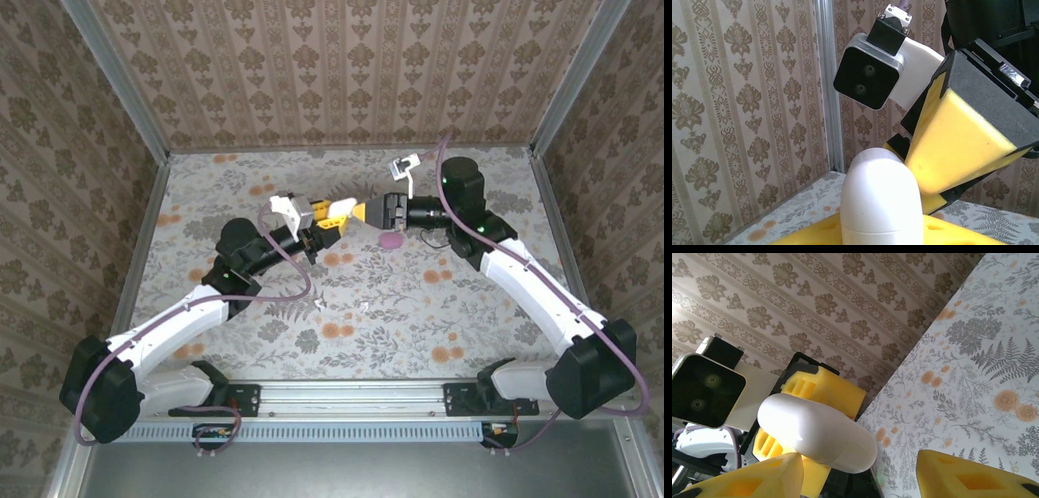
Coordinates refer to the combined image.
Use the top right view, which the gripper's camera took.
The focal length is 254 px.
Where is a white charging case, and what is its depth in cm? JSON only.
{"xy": [879, 217], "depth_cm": 5.7}
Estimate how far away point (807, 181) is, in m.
0.832
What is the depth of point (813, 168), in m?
0.854
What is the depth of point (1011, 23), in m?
0.194
